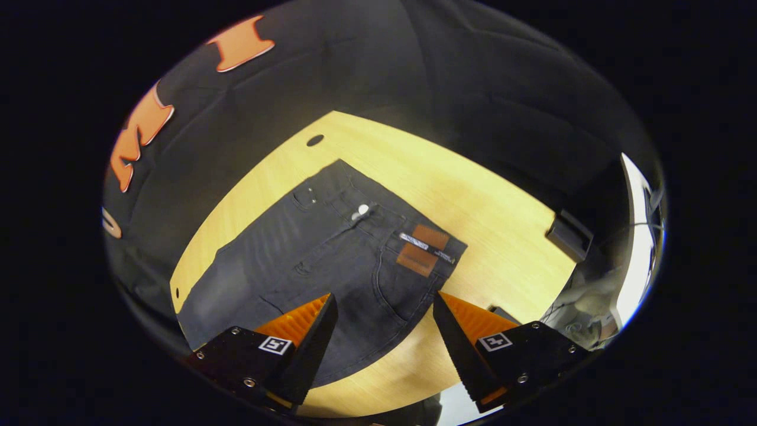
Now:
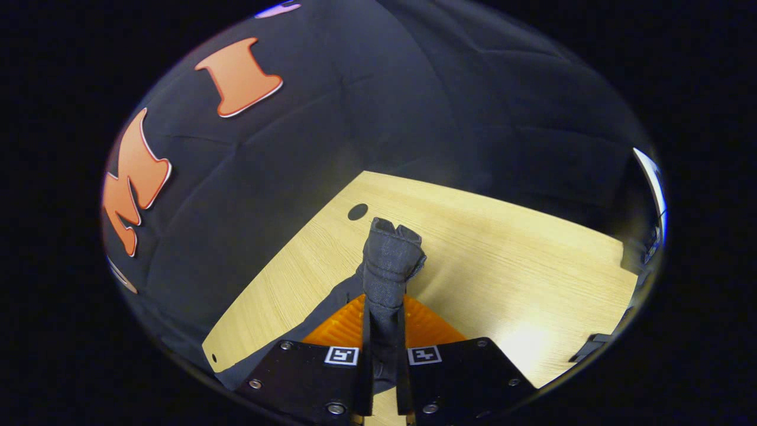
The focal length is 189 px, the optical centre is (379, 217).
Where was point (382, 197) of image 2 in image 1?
[338, 132]
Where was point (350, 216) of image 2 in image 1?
[308, 144]
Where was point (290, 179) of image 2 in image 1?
[267, 114]
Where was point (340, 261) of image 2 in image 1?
[290, 177]
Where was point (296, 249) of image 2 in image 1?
[262, 170]
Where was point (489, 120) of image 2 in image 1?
[464, 85]
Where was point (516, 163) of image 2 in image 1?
[485, 128]
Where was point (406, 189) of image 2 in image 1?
[358, 128]
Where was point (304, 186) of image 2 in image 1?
[277, 120]
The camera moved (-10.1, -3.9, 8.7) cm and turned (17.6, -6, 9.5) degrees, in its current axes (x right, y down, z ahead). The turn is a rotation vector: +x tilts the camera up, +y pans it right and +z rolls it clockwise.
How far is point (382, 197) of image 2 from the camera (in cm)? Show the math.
In image 1: (338, 132)
Lens distortion: too large to triangulate
Depth ≈ 45.0 cm
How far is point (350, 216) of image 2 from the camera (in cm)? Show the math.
In image 1: (308, 144)
Lens distortion: too large to triangulate
Depth ≈ 44.4 cm
